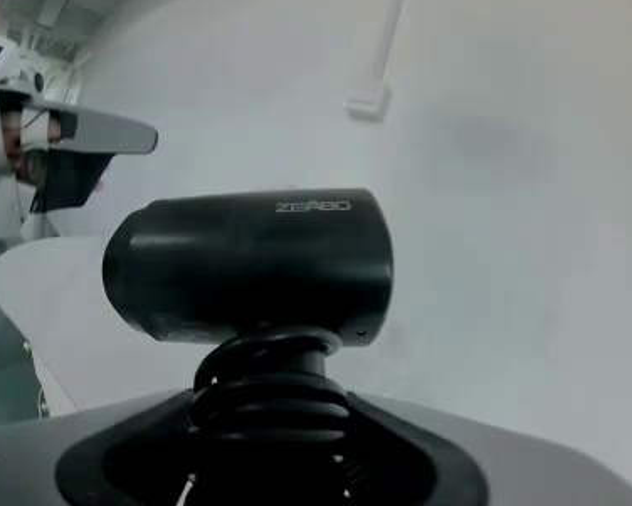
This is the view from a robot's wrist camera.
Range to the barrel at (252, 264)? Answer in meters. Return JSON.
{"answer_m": 0.100}

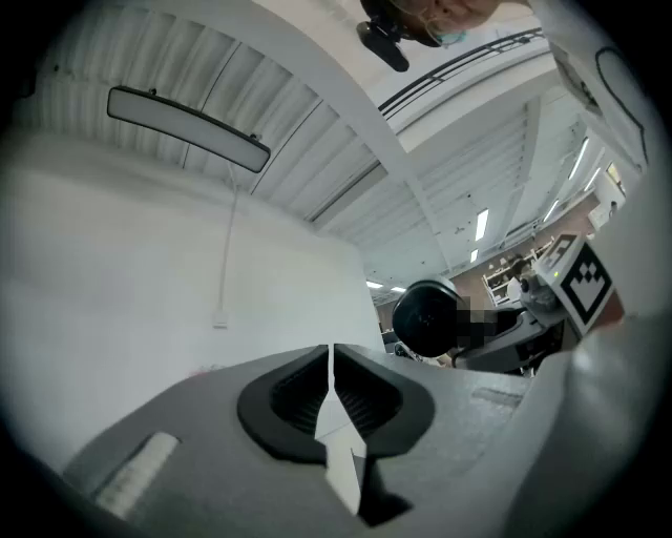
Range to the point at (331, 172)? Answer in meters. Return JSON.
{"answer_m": 1.565}

